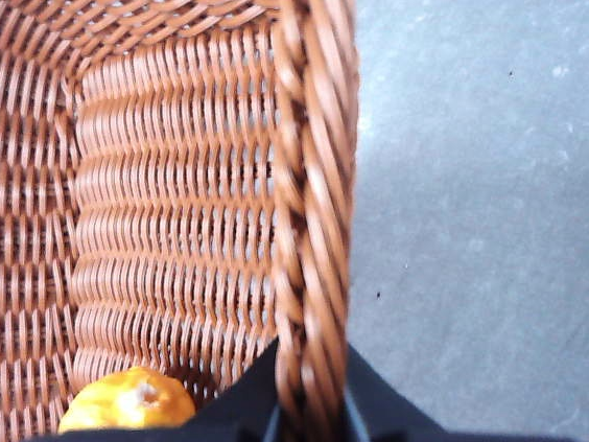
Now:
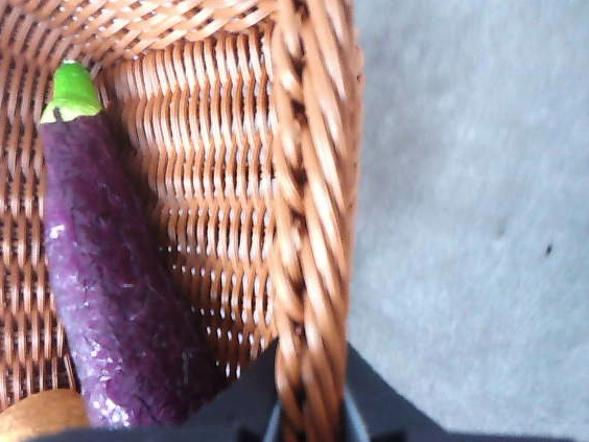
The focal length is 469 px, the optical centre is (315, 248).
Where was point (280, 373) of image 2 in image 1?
moved
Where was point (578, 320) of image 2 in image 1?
[392, 337]
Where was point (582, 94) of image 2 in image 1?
[398, 207]
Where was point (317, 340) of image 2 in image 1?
moved
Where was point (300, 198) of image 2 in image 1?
moved
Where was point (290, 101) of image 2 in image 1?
moved
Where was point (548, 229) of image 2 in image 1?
[378, 282]
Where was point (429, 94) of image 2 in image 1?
hidden
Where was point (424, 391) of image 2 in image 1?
hidden
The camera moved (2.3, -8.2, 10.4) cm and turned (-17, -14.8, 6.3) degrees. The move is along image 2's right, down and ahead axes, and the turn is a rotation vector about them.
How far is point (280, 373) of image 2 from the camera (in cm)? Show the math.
In image 1: it moved, so can't triangulate
Estimated depth ≈ 9.4 cm
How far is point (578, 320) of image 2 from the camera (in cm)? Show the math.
In image 1: (392, 337)
Lens distortion: small
Corrected for the turn = (392, 337) rotated by (17, 14.8, -6.3) degrees = (527, 181)
Shift in y = 181 - 320 = -139 px
Pixels from centre = 181 - 248 = -67 px
Depth = (focal length · move down - pixels from centre · move ahead) / shift = (469 · (-8.2) - (-67) · 10.4) / (-139) = (-3845.8 - (-696.8)) / (-139) = -3149 / (-139) = 22.7 cm
